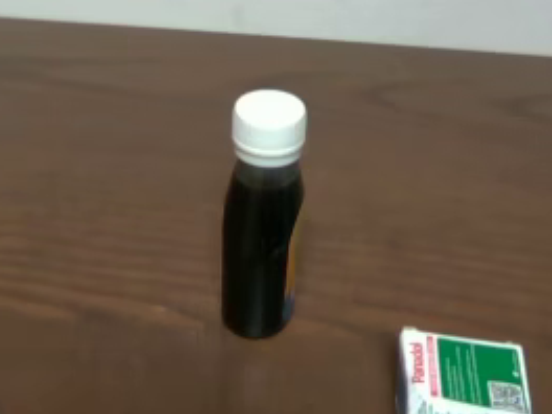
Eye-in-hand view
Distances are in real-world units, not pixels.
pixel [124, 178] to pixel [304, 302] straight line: 15.0 centimeters.
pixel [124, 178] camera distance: 42.7 centimeters.
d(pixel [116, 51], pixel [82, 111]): 10.5 centimeters.
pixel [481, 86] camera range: 54.9 centimeters.
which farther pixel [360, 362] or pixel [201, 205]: Pixel [201, 205].
